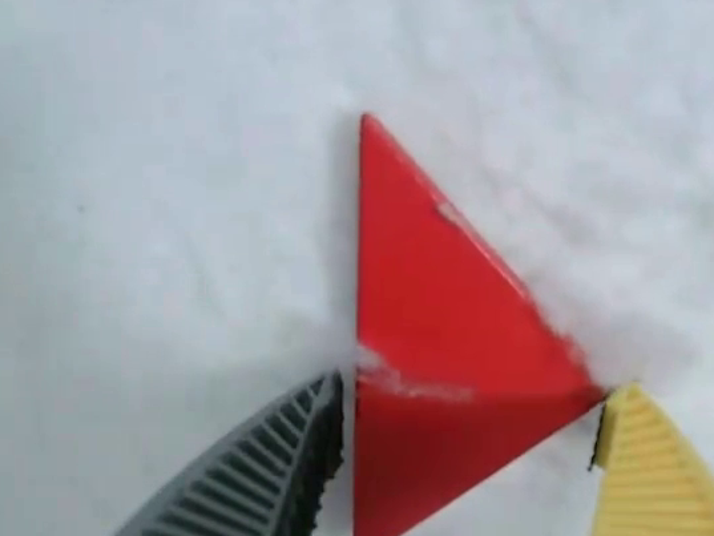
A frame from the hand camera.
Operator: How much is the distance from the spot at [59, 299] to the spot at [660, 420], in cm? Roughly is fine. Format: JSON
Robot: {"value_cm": 12}
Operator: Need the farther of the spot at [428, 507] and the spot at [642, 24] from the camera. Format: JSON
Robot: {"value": "spot at [428, 507]"}
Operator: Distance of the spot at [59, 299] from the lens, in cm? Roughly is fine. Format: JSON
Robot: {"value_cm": 13}
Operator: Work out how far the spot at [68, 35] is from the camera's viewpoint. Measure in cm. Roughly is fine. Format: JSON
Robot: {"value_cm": 11}
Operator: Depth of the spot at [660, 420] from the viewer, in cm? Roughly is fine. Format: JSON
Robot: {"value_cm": 10}
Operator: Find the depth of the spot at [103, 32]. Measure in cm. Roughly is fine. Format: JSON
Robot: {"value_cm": 11}
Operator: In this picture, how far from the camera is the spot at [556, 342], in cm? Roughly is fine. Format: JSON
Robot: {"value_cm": 12}
